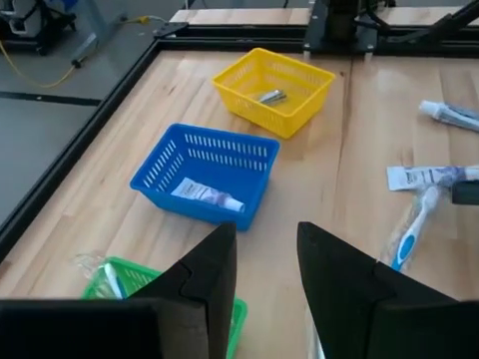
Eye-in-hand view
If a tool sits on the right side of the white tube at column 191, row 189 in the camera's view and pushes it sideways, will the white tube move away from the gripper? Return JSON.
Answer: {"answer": "yes"}
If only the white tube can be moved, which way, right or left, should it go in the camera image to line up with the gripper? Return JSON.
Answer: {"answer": "right"}
